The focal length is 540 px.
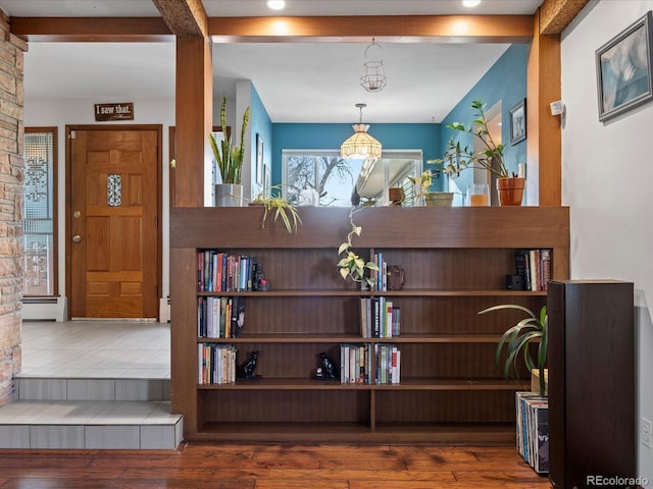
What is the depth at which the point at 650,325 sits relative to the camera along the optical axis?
7.71ft

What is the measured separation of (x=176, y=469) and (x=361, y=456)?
968 millimetres

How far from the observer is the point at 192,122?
126 inches

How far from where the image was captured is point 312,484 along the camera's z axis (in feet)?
8.41

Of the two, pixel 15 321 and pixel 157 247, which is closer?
pixel 15 321

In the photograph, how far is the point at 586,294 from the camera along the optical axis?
7.81 ft

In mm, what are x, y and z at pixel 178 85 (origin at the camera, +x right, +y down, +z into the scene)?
(-892, -959, 3225)

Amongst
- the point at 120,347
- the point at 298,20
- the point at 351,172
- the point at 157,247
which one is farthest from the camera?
the point at 351,172

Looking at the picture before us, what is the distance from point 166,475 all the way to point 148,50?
3225 mm

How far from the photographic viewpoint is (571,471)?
233 centimetres

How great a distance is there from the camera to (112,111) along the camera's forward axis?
18.4 feet

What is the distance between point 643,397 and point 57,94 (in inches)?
223

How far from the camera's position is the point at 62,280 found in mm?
5602

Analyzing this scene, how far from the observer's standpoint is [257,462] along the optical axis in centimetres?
282

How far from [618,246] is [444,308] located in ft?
3.44

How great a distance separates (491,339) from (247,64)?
3238mm

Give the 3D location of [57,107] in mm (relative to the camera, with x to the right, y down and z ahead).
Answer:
(-2839, -1449, 5668)

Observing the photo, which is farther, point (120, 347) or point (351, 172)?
point (351, 172)

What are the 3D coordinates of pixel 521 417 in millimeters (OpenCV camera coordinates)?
(1020, 903, 2803)

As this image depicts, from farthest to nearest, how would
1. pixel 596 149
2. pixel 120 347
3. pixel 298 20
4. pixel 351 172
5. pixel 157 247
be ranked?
pixel 351 172 → pixel 157 247 → pixel 120 347 → pixel 298 20 → pixel 596 149

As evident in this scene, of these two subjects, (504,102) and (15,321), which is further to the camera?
(504,102)

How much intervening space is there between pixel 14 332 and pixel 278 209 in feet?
6.29

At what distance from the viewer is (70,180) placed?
563 cm
